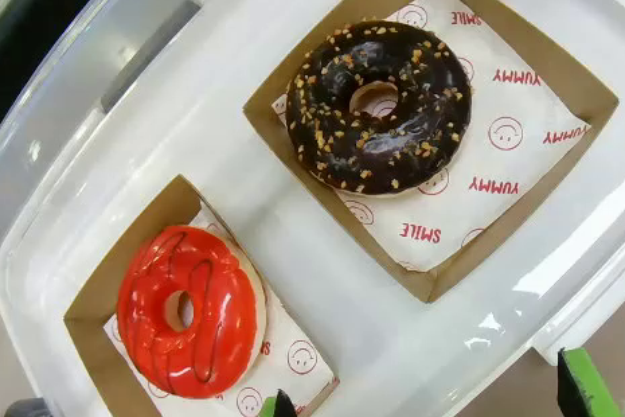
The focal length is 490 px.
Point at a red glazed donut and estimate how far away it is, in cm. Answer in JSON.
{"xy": [195, 362], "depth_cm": 22.8}
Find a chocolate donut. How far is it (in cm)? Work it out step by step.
Location: (354, 151)
Edges: (288, 99), (469, 117)
Size in pixels = √((469 - 288)² + (117 - 99)²) = 182 px
Physical size ≈ 8.7 cm
Depth = focal length × physical size / size in pixels = 490 × 8.7 / 182 = 23.4 cm
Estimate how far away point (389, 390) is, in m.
0.237
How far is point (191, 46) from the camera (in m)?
0.288
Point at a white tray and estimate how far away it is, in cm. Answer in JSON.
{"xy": [413, 362], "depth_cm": 23.6}
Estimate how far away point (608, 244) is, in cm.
21.8
